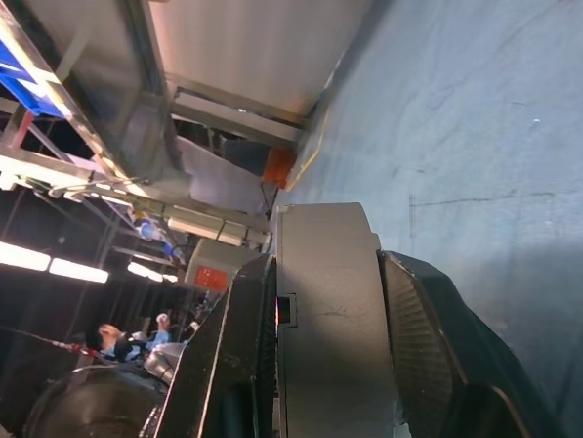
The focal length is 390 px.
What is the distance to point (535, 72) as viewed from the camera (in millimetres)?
173

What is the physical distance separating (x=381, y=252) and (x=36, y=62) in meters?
0.586

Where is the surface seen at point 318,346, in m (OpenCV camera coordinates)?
(0.006, 0.028, 0.083)

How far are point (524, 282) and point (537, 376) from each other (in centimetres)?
3.4

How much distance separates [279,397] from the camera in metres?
0.082

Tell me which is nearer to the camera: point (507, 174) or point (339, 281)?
point (339, 281)

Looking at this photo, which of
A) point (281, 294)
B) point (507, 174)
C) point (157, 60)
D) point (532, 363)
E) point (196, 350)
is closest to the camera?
point (196, 350)

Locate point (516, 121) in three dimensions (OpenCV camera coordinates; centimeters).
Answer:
(10.1, -4.4, 17.5)

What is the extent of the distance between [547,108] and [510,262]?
0.214 ft

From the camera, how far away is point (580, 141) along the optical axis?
136mm

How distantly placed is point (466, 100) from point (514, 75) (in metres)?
0.039

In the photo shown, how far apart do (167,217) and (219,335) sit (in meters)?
1.003

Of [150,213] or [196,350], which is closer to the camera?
[196,350]

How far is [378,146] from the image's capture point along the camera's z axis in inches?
14.54

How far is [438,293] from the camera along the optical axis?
72 millimetres

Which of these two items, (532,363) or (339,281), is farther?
(532,363)

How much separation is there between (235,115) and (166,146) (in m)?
0.212

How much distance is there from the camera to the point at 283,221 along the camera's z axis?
0.347ft

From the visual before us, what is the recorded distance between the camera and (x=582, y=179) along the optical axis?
0.428ft

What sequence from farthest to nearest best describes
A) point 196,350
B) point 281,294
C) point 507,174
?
point 507,174, point 281,294, point 196,350

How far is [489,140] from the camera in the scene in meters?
0.192

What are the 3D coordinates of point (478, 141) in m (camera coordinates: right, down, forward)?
(0.097, -0.040, 0.200)

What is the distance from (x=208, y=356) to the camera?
66mm
